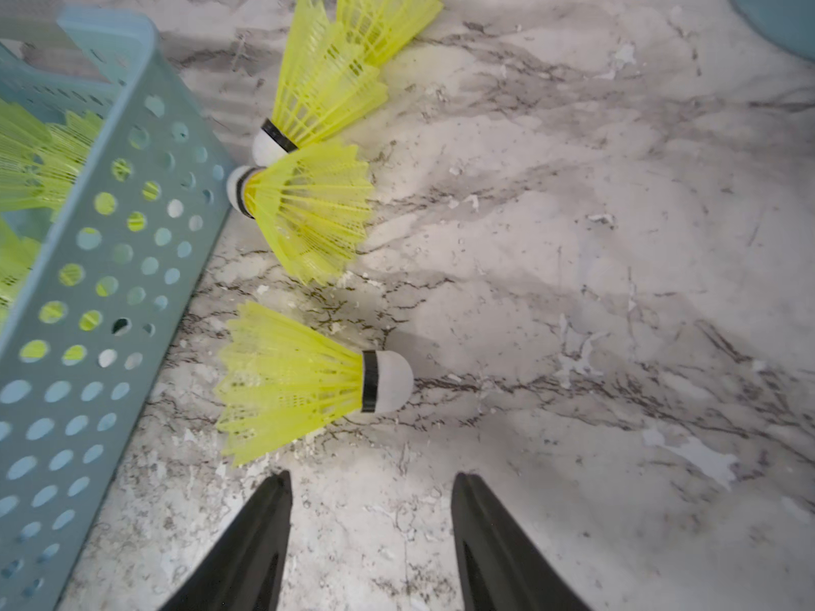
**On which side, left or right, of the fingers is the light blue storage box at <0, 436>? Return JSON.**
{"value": "left"}

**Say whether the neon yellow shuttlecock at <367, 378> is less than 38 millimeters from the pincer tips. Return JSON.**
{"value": false}

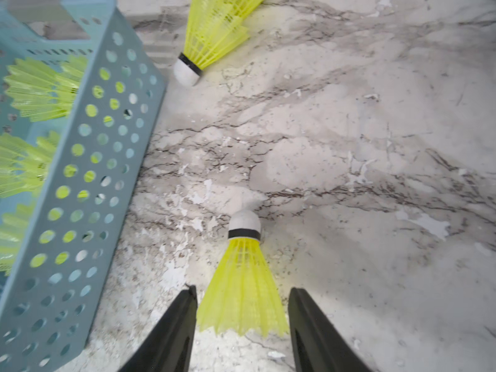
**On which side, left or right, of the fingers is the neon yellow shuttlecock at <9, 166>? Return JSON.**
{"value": "left"}

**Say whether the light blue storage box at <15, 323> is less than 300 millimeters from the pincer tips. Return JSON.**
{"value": true}

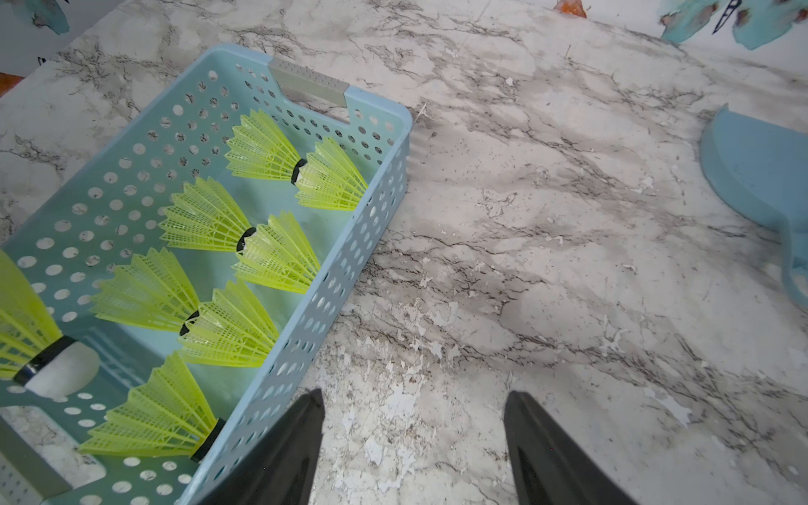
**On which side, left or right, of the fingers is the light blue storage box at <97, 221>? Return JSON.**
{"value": "left"}

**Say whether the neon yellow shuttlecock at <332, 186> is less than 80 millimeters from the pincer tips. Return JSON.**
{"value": false}

